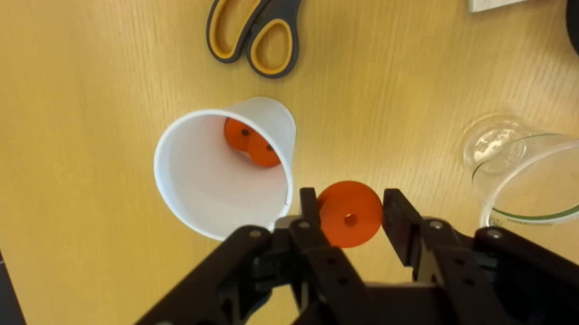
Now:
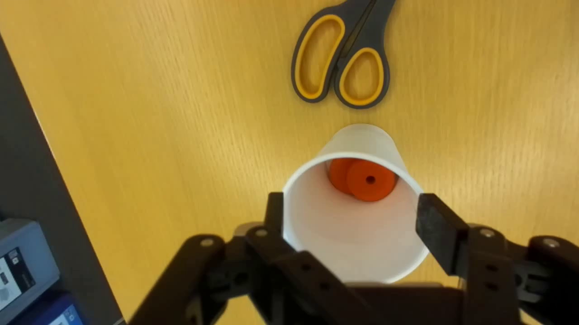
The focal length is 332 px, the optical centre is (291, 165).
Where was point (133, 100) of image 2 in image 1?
[38, 22]
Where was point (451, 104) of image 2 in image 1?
[349, 89]
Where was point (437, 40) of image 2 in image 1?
[344, 27]
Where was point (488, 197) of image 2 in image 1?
[369, 181]
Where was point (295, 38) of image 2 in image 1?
out of view
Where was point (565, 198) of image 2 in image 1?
[428, 191]
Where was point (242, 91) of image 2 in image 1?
[157, 37]
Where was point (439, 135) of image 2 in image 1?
[335, 117]
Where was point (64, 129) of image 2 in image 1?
out of view
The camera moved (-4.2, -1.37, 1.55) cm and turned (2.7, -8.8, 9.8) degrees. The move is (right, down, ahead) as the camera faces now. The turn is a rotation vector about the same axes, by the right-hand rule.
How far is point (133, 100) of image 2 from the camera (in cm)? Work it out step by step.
Same point in image 1: (38, 22)
Lens distortion: small
Corrected for the turn = (38, 22) rotated by (-2.7, 8.8, -9.8) degrees = (97, 89)
Disparity in x = 97 - 133 = -36 px
Pixels from centre = 97 - 291 = -194 px
Depth = (focal length · move right - pixels from centre · move ahead) / disparity = (332 · (-4.2) - (-194) · 1.55) / (-36) = (-1394.4 - (-300.7)) / (-36) = -1093.7 / (-36) = 30.4 cm
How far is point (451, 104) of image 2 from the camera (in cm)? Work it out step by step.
Same point in image 1: (349, 89)
Lens distortion: small
Corrected for the turn = (349, 89) rotated by (-2.7, 8.8, -9.8) degrees = (389, 89)
Disparity in x = 389 - 451 = -62 px
Pixels from centre = 389 - 291 = 98 px
Depth = (focal length · move right - pixels from centre · move ahead) / disparity = (332 · (-4.2) - 98 · 1.55) / (-62) = (-1394.4 - 151.9) / (-62) = -1546.3 / (-62) = 24.9 cm
